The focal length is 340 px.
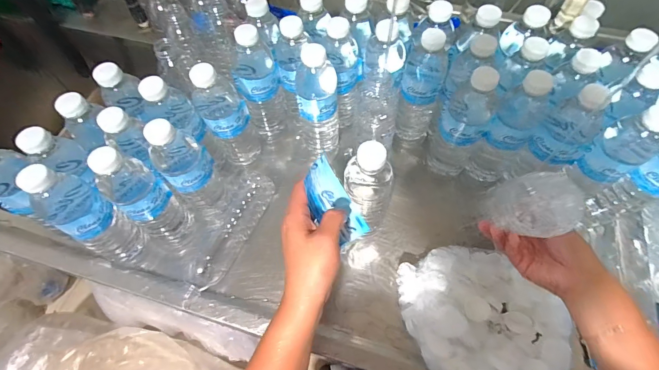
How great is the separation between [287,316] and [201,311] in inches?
9.35

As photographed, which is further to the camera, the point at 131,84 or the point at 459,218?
the point at 459,218

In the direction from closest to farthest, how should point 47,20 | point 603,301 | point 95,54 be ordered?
point 603,301, point 47,20, point 95,54

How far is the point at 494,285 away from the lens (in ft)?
1.545

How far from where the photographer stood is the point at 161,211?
45.7 centimetres

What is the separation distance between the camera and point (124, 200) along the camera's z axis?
0.414 metres

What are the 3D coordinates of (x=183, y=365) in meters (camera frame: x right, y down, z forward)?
(-0.399, 0.493, 0.940)

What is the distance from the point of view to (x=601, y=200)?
1.685 ft

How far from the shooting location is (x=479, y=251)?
49.9 centimetres

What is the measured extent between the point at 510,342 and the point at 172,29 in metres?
0.629

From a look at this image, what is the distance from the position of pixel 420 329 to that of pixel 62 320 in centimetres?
104.8

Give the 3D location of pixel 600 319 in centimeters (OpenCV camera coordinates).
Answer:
(27.8, 13.9, 35.4)

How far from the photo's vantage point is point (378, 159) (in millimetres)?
366

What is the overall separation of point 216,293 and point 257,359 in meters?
0.204

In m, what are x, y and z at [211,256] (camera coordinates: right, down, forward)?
(-0.180, 0.109, 0.527)

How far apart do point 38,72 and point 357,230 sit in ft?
3.473

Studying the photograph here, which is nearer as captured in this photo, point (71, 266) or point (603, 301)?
point (603, 301)

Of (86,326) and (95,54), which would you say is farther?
(86,326)

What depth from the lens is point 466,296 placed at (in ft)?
1.483

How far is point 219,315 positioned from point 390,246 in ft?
0.871

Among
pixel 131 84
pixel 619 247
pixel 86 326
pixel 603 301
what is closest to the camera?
pixel 603 301

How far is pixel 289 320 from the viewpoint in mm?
305

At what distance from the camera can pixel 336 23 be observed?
467 millimetres
